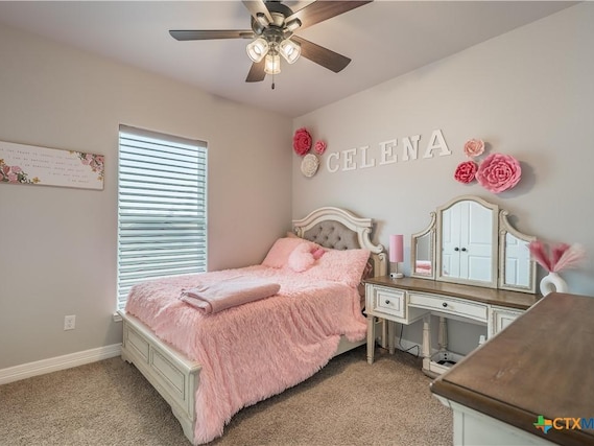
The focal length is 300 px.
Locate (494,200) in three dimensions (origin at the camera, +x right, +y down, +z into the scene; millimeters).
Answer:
(1491, -173, 2325)

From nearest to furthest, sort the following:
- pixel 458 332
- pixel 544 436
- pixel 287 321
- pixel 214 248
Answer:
1. pixel 544 436
2. pixel 287 321
3. pixel 458 332
4. pixel 214 248

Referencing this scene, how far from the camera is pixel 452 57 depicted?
253 centimetres

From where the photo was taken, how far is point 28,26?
2.15m

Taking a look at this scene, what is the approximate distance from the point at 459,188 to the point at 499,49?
3.44ft

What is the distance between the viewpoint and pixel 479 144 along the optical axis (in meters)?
2.34

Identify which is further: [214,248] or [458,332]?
[214,248]

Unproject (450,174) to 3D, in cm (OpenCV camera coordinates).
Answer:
(128, -40, 255)

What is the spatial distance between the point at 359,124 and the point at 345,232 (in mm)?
1140

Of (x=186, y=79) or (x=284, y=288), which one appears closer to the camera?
(x=284, y=288)

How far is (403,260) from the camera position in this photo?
2.73 metres

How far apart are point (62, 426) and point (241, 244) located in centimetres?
211

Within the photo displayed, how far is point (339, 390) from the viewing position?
2.13 m

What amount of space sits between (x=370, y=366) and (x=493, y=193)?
1.66 metres

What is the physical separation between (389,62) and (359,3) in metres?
1.24

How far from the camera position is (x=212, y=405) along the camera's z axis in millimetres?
1573

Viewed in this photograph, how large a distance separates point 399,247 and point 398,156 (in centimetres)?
88

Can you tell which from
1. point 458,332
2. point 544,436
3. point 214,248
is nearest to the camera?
point 544,436

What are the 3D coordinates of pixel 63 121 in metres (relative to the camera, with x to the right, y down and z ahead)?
(-1.86, -0.80, 2.35)

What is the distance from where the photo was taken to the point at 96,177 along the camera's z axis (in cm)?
250

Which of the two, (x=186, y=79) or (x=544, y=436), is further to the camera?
(x=186, y=79)

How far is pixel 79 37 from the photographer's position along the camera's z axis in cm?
226

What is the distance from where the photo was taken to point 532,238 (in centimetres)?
208
